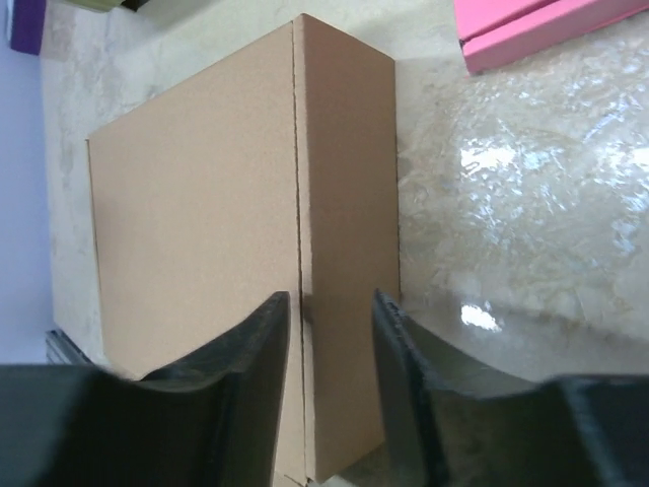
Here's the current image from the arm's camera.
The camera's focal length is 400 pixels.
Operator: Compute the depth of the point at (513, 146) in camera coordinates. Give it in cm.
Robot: 15.3 cm
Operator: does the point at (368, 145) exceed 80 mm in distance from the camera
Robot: yes
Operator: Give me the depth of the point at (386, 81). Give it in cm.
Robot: 18.2 cm
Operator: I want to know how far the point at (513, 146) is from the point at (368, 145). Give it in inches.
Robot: 2.3 in
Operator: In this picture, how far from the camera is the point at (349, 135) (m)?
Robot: 0.164 m
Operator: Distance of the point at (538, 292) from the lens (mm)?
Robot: 151 mm
